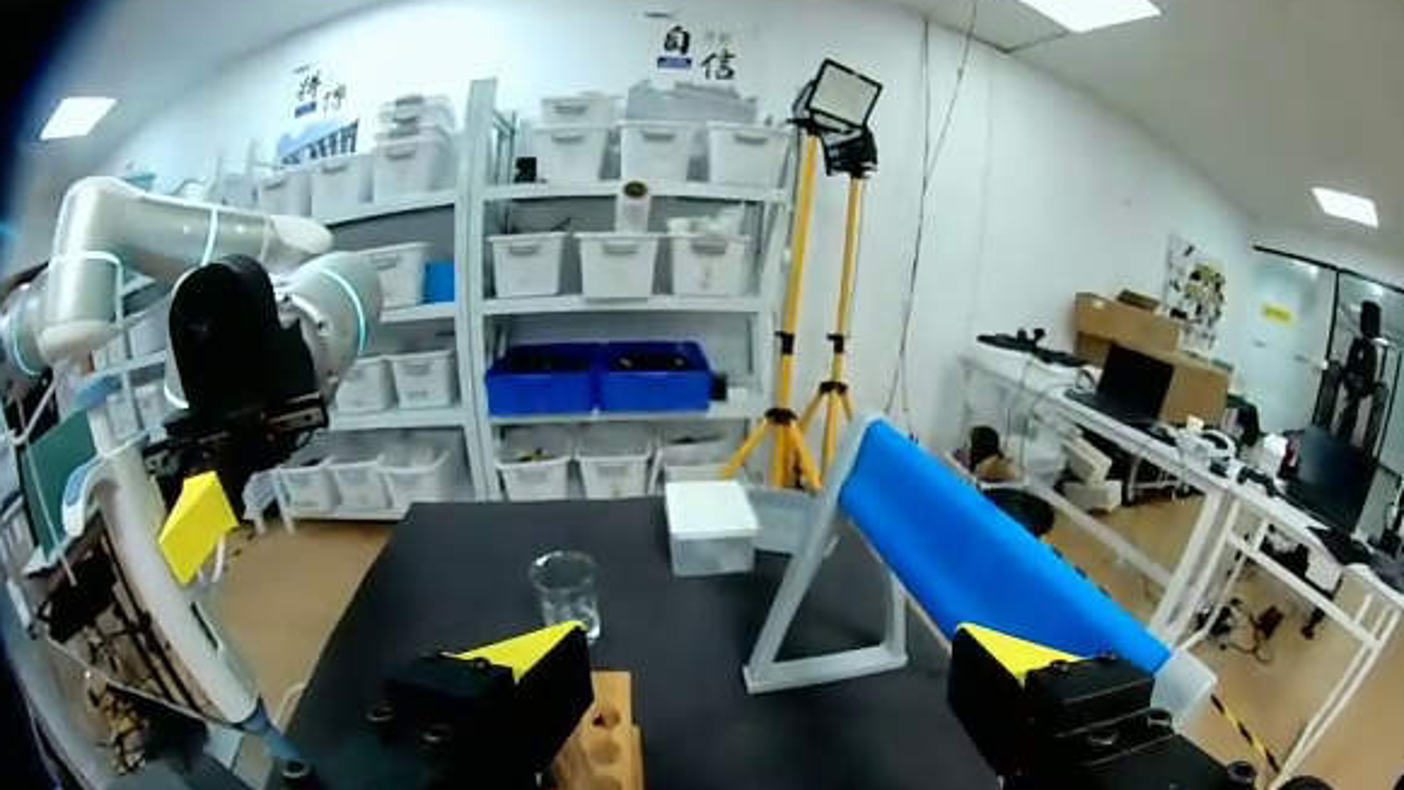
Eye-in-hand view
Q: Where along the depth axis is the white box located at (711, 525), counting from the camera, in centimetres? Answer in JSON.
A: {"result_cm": 60.1}
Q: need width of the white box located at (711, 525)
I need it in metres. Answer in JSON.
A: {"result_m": 0.104}
